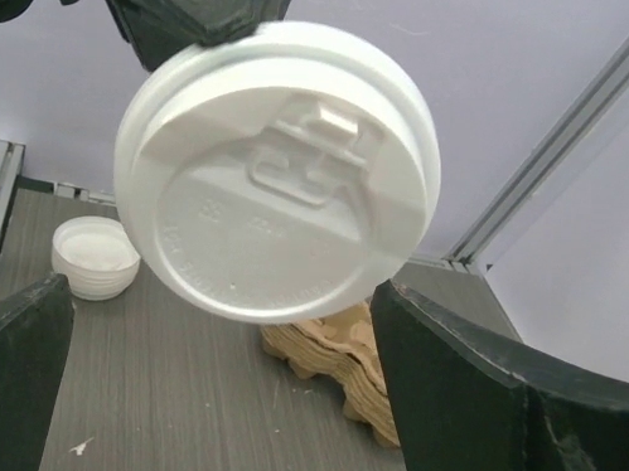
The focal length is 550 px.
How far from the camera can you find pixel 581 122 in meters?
0.825

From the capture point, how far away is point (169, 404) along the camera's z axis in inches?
19.67

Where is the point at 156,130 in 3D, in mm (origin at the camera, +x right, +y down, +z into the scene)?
(-37, -25, 123)

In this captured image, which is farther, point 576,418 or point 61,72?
point 61,72

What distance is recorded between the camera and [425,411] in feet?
0.380

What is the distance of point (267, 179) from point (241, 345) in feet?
1.583

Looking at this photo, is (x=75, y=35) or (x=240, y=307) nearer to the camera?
(x=240, y=307)

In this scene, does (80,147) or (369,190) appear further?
(80,147)

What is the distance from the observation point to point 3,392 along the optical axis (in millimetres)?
98

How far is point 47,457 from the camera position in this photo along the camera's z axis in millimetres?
413

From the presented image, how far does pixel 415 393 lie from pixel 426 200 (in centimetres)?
4.7

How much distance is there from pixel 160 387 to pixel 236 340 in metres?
0.110

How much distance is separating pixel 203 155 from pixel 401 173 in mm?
47

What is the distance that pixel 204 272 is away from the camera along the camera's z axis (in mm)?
152

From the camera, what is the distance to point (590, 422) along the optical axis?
0.066 m

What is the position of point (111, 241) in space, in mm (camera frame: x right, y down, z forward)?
(-215, 6, 555)

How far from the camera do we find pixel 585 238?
31.84 inches
